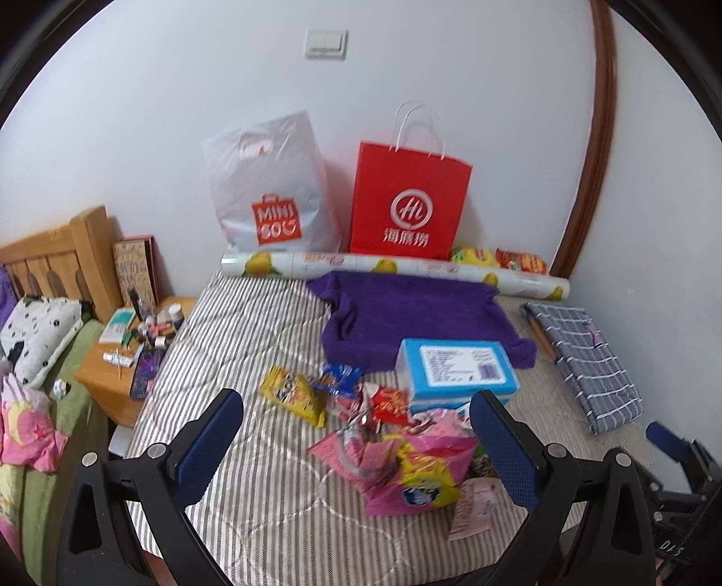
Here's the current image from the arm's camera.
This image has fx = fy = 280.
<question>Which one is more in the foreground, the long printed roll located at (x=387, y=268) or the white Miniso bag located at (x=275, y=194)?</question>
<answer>the white Miniso bag</answer>
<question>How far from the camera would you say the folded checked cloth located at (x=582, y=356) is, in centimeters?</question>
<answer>42.5 centimeters</answer>
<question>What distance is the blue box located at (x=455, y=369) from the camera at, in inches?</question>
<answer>13.1 inches</answer>
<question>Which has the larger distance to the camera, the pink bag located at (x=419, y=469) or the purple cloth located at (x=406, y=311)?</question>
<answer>the purple cloth</answer>
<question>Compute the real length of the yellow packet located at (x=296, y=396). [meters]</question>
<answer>0.084 meters</answer>
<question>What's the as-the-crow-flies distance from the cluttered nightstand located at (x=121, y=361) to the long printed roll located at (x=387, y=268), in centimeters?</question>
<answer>67.9 centimeters</answer>
